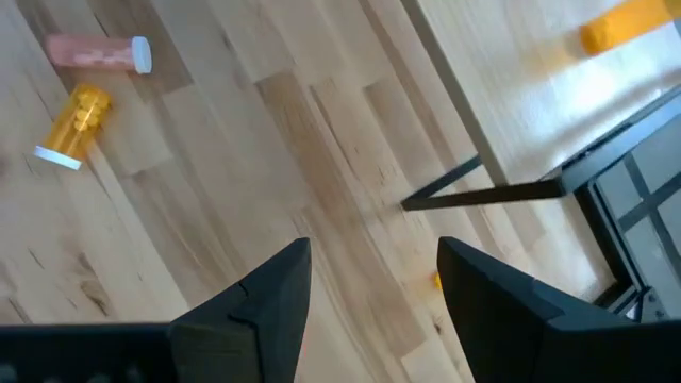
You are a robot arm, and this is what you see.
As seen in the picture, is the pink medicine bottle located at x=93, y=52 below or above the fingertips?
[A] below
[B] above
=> B
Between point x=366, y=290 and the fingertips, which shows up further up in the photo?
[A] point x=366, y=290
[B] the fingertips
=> B
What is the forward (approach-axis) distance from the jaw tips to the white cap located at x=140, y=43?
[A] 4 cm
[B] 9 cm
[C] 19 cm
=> C
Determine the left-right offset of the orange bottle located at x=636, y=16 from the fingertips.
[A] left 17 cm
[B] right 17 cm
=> B
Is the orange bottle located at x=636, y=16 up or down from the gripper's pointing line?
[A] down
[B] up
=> B
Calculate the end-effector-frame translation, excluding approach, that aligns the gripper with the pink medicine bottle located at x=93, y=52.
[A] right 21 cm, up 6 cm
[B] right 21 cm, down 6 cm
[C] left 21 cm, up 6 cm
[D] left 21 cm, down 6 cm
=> C
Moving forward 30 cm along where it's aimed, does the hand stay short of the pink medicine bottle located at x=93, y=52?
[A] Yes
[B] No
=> B
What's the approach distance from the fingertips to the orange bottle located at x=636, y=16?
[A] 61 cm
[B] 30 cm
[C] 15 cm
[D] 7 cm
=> C
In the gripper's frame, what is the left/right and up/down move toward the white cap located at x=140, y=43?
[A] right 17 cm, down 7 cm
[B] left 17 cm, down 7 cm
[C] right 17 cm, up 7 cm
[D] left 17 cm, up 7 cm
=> D
